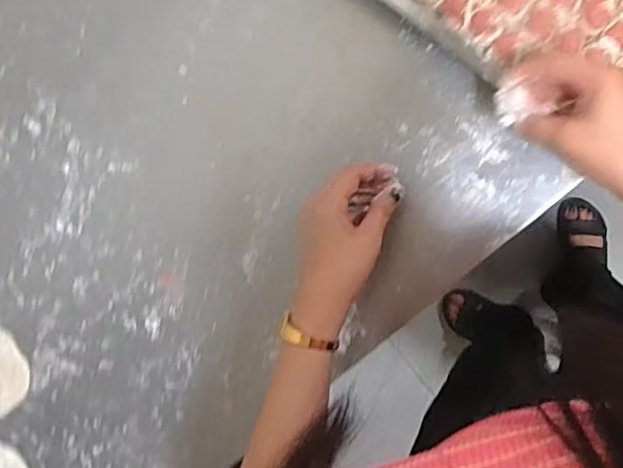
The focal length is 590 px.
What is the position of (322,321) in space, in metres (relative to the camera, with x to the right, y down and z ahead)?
(0.012, 0.067, 0.466)

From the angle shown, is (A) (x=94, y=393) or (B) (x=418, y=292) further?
(A) (x=94, y=393)

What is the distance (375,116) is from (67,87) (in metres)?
0.303

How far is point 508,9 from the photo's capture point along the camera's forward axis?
0.475 m

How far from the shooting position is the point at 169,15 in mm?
583

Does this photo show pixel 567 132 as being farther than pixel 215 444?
No

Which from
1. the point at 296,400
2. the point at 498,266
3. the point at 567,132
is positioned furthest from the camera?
the point at 498,266

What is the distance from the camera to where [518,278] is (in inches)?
49.92

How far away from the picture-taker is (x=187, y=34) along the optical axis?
0.579 meters

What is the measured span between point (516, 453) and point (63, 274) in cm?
50.4

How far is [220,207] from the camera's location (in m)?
0.583

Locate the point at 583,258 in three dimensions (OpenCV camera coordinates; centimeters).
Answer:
(58.2, 5.3, 118.0)

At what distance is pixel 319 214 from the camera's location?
0.475 metres

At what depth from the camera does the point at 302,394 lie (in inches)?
17.69

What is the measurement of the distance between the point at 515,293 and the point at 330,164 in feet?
2.794

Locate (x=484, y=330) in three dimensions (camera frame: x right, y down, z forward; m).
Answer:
(0.383, 0.212, 1.257)

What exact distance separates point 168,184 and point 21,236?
0.162 m

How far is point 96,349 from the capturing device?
625mm

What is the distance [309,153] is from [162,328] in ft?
0.723

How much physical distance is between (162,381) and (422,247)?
0.282 meters

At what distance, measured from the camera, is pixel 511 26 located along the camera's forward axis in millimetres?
477

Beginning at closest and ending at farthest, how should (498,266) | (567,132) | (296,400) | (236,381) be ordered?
(567,132)
(296,400)
(236,381)
(498,266)
